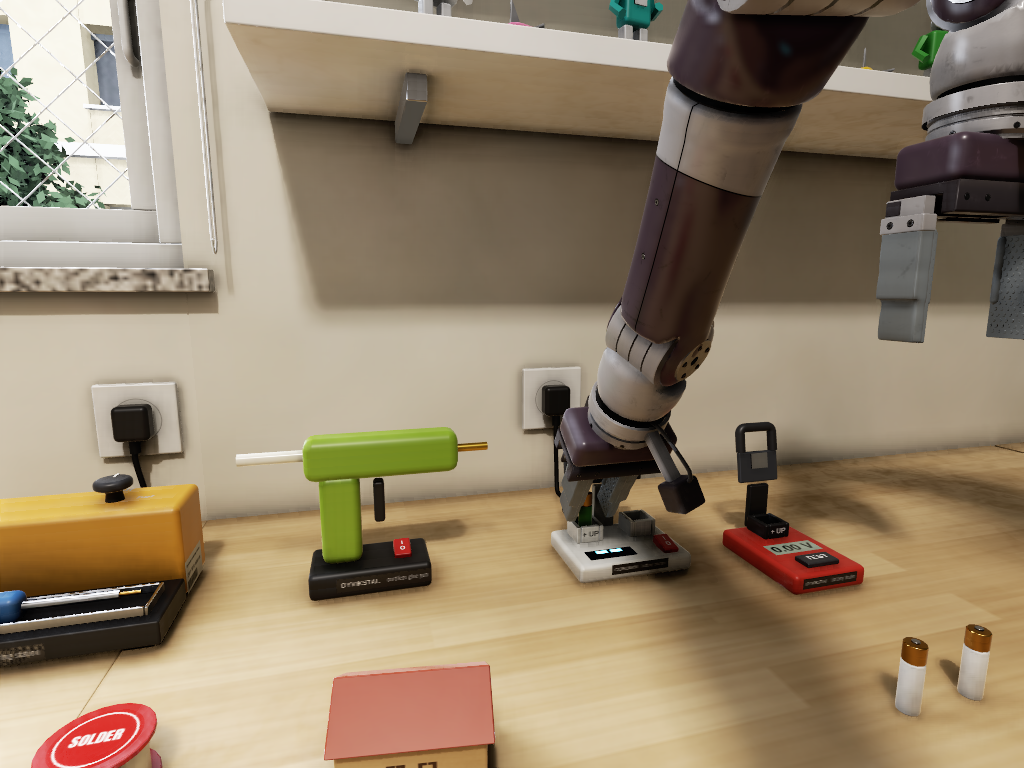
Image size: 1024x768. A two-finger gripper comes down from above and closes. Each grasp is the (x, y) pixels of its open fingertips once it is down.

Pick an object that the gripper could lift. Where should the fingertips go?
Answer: [[940, 658], [1008, 681]]

